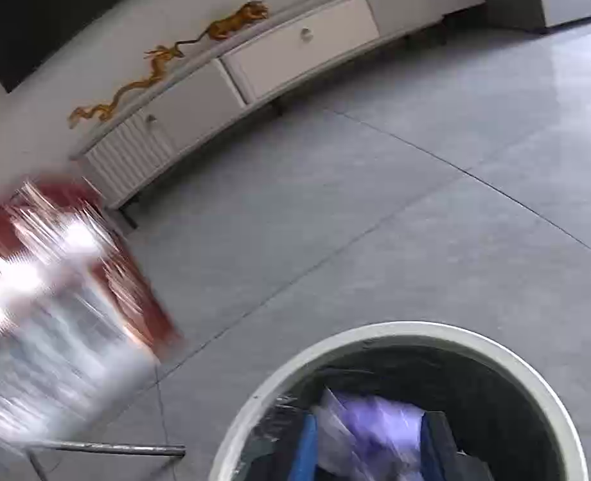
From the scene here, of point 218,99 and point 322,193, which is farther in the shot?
point 218,99

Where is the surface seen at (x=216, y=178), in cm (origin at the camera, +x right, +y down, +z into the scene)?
(-28.3, -22.7, 139.5)

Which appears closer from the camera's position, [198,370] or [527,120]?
[198,370]

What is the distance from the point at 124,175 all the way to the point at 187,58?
50.8 cm

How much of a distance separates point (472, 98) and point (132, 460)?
1.265m

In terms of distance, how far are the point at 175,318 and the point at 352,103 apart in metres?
0.940

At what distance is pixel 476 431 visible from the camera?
0.245 m

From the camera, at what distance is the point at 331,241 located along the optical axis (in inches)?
32.46

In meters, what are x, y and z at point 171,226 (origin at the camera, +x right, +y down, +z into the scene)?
(-0.423, -0.062, 1.309)

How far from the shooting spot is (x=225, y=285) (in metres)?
0.896

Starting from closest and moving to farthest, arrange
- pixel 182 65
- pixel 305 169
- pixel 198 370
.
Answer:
pixel 198 370 < pixel 305 169 < pixel 182 65

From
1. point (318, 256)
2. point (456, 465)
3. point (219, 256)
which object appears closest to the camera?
point (456, 465)

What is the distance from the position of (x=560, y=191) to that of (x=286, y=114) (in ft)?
3.785

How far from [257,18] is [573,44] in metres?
1.240

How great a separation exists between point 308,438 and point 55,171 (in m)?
1.844

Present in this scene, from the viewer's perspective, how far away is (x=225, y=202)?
4.000ft

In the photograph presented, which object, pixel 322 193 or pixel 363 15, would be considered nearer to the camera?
pixel 322 193

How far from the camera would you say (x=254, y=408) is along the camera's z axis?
0.271m

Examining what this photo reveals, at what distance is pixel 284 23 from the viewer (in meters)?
1.340

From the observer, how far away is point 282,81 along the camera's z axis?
145.0cm

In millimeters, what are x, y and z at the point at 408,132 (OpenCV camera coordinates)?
(294, -304, 1032)

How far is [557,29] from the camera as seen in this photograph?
4.292 feet

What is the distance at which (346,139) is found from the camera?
1158mm
